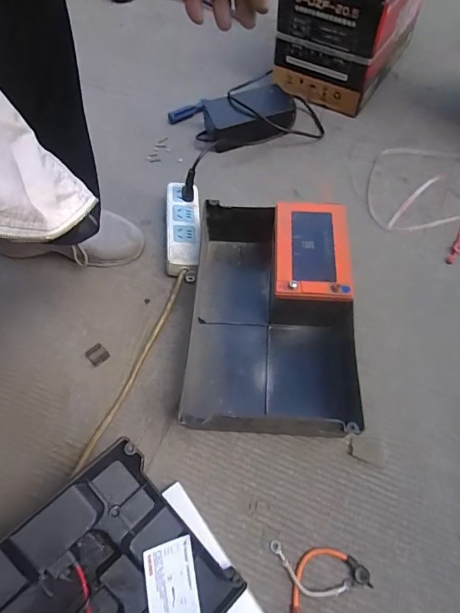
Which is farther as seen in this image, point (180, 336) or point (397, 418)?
point (180, 336)

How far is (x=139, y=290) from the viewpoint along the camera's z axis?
0.62m

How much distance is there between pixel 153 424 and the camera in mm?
522

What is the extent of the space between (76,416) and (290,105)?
64.0 cm

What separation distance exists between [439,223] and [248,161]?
1.163ft

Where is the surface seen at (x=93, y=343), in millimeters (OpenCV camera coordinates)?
(-198, 54, 580)

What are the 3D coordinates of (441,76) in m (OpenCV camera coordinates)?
(0.475, -0.517, 0.897)

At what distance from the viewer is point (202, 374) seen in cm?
54.3

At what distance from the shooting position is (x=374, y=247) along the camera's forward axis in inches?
25.55

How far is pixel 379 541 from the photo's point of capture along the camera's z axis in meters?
0.45

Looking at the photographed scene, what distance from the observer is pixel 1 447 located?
1.708 ft

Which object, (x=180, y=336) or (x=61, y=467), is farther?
(x=180, y=336)

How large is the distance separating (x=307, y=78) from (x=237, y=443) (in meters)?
0.71

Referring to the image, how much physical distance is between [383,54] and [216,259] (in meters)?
0.51

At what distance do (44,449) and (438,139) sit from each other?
0.86 m

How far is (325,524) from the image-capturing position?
18.12 inches

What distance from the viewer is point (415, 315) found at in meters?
0.59

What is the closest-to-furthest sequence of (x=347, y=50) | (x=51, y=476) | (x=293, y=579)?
(x=293, y=579) → (x=51, y=476) → (x=347, y=50)

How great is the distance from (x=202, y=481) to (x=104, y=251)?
0.36 meters

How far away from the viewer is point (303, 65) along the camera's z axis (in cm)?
78.2

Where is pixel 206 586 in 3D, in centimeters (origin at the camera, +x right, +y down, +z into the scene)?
(-2.4, 29.1, 40.9)

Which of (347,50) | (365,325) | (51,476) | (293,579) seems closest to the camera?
(293,579)
